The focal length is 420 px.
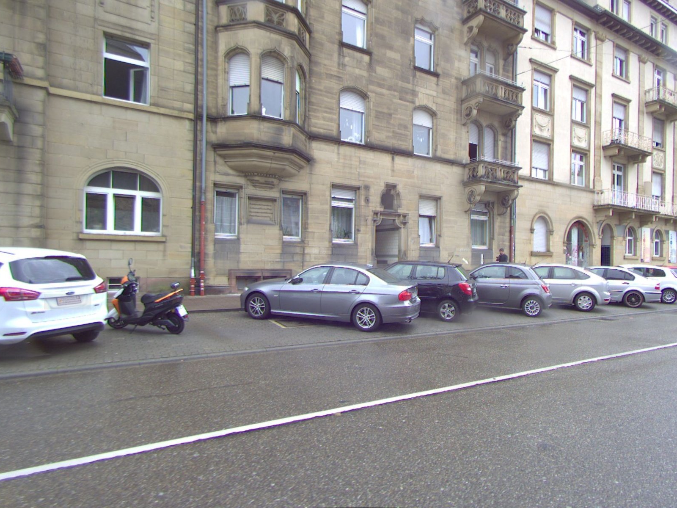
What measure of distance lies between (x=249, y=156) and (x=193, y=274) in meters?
4.00

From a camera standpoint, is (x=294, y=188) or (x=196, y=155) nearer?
(x=196, y=155)

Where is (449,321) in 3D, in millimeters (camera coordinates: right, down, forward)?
(2867, 1662, 10594)

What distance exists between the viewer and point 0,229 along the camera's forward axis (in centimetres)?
1085

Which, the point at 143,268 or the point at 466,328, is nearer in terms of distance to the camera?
the point at 466,328

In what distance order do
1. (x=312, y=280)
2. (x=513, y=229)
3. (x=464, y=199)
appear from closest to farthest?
(x=312, y=280) → (x=464, y=199) → (x=513, y=229)

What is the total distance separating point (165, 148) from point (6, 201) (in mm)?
4110

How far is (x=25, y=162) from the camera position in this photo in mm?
11044

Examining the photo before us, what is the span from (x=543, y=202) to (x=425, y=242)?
834cm

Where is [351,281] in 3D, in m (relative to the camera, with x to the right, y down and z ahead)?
(0.30, 0.59, 9.30)

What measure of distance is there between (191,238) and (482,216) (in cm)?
1346

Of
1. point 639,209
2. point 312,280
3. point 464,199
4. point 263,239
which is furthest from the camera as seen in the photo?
point 639,209

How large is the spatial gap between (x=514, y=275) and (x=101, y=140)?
12.5 metres

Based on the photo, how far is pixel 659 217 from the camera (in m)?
28.0

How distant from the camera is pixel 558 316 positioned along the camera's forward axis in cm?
1181

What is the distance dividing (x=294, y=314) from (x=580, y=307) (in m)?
9.67

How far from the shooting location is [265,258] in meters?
14.5

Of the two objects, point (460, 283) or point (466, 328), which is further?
point (460, 283)

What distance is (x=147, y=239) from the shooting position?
12771 millimetres

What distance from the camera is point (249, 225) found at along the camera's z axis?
14204 millimetres

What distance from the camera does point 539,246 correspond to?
865 inches

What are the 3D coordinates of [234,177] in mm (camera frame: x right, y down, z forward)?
(-3408, -2408, 13943)

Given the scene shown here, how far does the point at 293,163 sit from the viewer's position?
1465 centimetres
